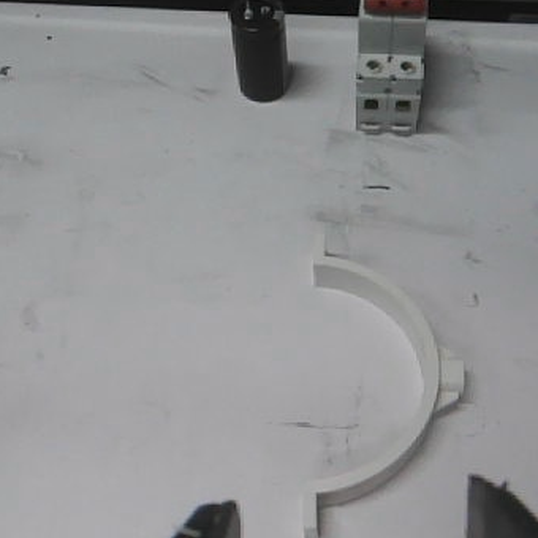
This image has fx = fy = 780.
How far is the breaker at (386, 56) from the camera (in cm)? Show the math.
Actual size ≈ 3.5 cm
Edge pixels: (358, 55), (423, 58)
Apparent size = sqrt((423 - 358)^2 + (58 - 55)^2) = 65 px
Depth = focal length * actual size / apparent size = 780 * 3.5 / 65 = 42.0 cm
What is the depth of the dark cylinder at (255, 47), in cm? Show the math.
Actual size ≈ 2.8 cm
Edge pixels: (234, 49), (284, 45)
Apparent size = sqrt((284 - 234)^2 + (49 - 45)^2) = 50 px
Depth = focal length * actual size / apparent size = 780 * 2.8 / 50 = 43.7 cm
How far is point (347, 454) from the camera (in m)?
0.36
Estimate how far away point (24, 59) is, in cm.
48.0
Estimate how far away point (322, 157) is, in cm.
44.6
